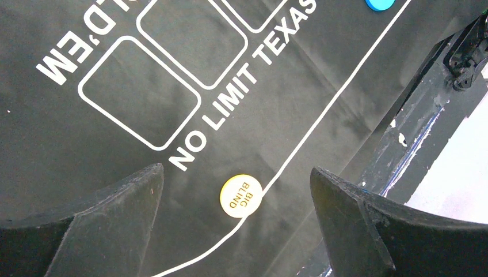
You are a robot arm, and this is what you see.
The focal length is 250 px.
The lateral offset of the yellow disc from the gripper fingertips is 5 mm right.
From where the picture was taken, the yellow disc is about 287 mm away.
